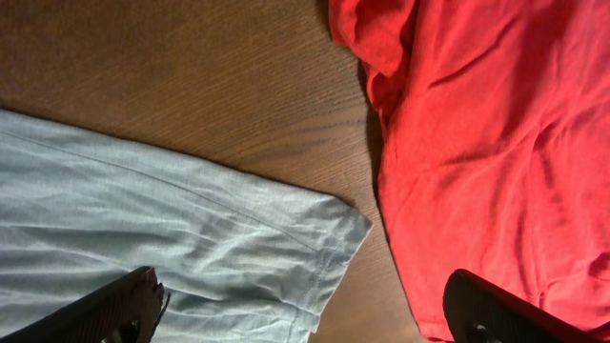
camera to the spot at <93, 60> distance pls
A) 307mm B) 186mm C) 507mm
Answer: B
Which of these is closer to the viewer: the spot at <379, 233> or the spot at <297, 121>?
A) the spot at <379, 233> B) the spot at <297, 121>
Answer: B
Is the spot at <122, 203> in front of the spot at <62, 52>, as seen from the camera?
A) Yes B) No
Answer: B
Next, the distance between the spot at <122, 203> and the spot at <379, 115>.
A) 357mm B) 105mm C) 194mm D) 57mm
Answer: C
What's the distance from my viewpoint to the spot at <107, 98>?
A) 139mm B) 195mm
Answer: B
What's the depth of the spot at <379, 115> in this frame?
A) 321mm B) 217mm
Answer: B
